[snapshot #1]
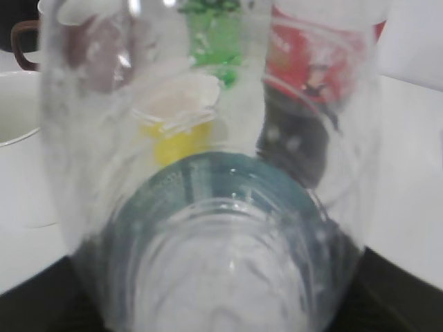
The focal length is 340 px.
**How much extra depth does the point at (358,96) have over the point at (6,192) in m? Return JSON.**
{"result_m": 0.121}

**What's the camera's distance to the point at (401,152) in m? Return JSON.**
{"result_m": 0.299}

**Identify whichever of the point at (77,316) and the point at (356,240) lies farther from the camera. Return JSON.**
{"result": "point at (356,240)"}

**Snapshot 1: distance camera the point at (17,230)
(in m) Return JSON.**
{"result_m": 0.255}

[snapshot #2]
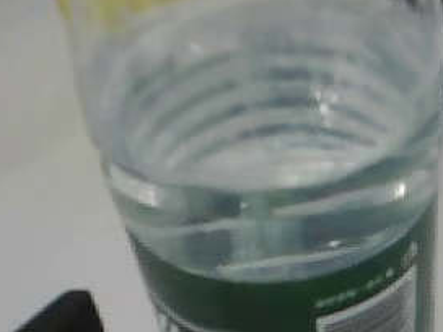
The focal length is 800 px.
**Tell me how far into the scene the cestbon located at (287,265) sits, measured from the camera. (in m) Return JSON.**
{"result_m": 0.121}

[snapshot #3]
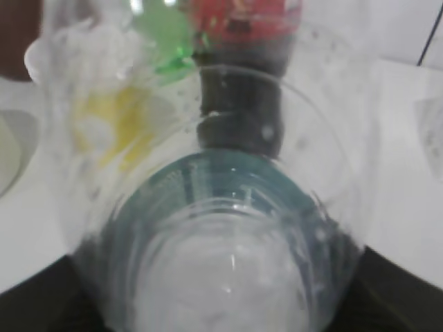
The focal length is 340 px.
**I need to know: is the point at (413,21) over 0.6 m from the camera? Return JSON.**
{"result": false}

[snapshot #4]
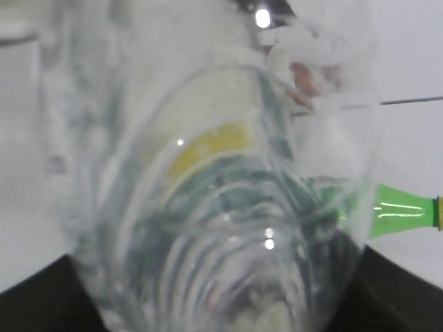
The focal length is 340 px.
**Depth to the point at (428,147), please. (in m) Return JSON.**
{"result_m": 0.379}

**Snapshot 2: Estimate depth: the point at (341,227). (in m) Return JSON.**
{"result_m": 0.120}

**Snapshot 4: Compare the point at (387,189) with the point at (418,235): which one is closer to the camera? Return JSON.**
{"result": "point at (387,189)"}

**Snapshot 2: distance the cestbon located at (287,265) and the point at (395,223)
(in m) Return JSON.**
{"result_m": 0.019}

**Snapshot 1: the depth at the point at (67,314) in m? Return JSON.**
{"result_m": 0.060}

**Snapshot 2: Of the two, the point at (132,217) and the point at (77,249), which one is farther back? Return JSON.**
{"result": "point at (77,249)"}

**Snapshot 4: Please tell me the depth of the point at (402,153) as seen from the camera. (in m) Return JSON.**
{"result_m": 0.384}

